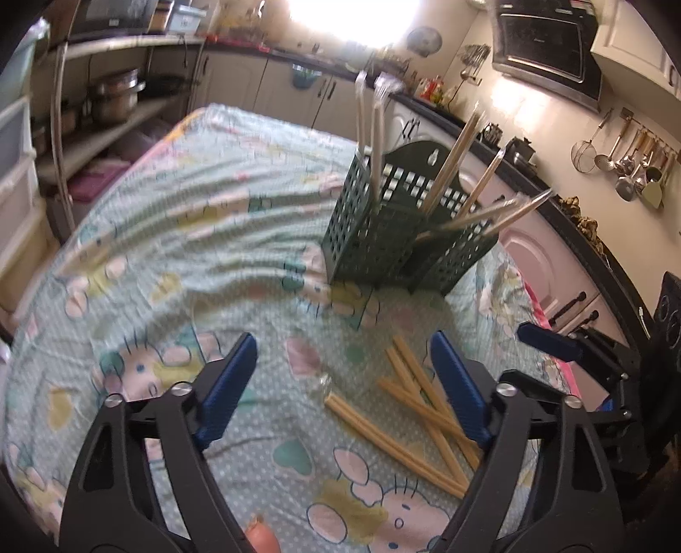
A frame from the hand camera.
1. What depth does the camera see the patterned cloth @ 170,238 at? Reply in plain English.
Looking through the camera, the patterned cloth @ 170,238 is about 9.1 inches away.
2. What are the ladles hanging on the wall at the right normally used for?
They are used for stirring and serving food.
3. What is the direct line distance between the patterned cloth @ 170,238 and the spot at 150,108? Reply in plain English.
The direct distance between the patterned cloth @ 170,238 and the spot at 150,108 works out to 44.7 inches.
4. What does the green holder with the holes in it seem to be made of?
It seems to be made of plastic.
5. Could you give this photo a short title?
Robot gripper in a kitchen
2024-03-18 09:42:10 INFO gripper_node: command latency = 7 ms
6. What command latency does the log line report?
7 ms
